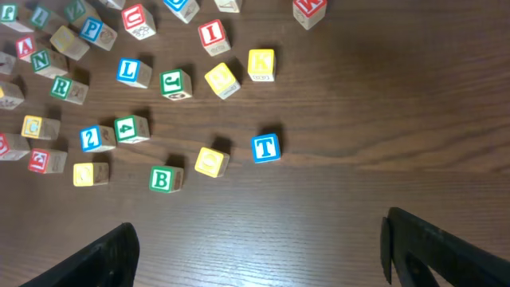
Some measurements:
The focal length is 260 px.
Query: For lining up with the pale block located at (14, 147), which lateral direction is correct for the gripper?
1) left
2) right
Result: 1) left
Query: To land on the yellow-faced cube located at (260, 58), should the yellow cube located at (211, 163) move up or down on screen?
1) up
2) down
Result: 1) up
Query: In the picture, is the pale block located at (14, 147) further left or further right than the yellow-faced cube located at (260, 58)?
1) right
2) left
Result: 2) left
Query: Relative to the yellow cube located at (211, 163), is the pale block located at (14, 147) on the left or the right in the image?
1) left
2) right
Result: 1) left
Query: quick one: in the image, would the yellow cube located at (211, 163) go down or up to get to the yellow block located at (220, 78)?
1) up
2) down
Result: 1) up
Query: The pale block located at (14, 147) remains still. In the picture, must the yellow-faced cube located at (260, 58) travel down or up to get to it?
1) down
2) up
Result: 1) down
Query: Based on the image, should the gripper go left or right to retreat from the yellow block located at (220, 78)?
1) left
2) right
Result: 2) right
